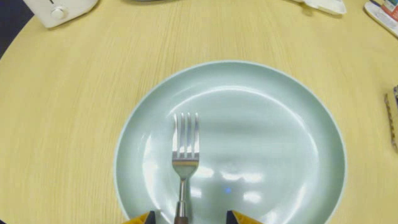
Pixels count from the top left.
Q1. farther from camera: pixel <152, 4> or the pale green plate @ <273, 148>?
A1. Pixel <152, 4>, by depth.

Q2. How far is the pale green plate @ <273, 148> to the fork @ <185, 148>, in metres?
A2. Close to 0.080 metres.

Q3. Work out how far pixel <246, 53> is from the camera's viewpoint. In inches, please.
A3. 9.3 inches.

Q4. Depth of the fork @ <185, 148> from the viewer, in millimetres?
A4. I'd say 177 millimetres.

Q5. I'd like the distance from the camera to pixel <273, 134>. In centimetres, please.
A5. 18.0 centimetres or so.

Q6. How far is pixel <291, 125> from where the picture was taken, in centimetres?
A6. 18.1 centimetres.

